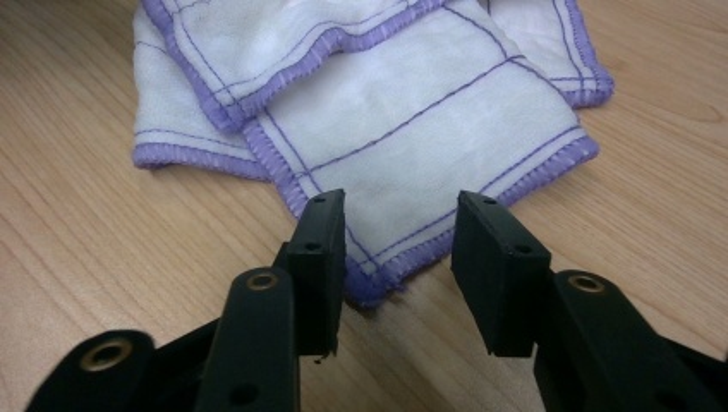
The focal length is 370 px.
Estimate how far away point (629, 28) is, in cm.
17.8
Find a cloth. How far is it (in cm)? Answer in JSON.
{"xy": [428, 115], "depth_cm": 12.8}
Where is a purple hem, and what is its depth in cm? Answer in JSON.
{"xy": [155, 155], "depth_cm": 11.4}
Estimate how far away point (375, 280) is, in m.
0.11
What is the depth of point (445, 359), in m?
0.10
